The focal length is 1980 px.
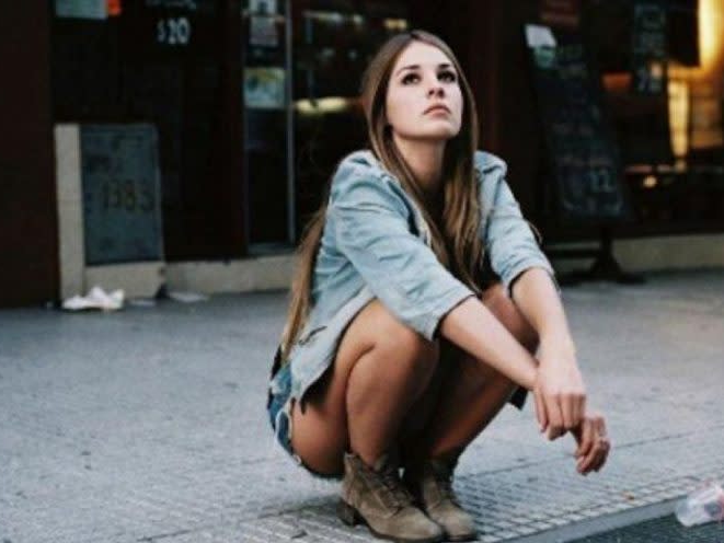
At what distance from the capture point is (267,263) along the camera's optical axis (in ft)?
44.3

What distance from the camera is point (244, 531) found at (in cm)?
516

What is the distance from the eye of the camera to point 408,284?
4.63 m

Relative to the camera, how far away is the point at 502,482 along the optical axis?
597cm

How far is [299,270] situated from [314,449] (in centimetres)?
47

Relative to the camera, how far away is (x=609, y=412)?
299 inches

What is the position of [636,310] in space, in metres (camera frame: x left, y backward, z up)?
(-1.70, -12.28, -0.24)

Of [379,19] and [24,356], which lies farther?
[379,19]

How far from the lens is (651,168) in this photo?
1658cm

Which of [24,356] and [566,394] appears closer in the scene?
[566,394]

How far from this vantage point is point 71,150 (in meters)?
12.0

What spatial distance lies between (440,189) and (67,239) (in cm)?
700

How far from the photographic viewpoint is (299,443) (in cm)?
515

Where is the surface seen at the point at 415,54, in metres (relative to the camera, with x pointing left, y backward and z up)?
(-0.14, -5.04, 0.55)

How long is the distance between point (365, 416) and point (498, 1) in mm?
10180

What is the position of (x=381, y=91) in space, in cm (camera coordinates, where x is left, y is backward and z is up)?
(-5, -513, 47)

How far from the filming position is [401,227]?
480 centimetres

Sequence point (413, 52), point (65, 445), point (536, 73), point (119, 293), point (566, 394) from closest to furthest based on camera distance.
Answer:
point (566, 394) < point (413, 52) < point (65, 445) < point (119, 293) < point (536, 73)

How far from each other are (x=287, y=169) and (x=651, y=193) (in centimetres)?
397

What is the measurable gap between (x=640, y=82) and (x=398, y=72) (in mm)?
11553

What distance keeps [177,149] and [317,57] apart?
1492 millimetres

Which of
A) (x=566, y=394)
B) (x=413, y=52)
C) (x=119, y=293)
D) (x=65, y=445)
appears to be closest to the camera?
(x=566, y=394)

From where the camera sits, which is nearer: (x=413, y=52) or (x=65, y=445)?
(x=413, y=52)
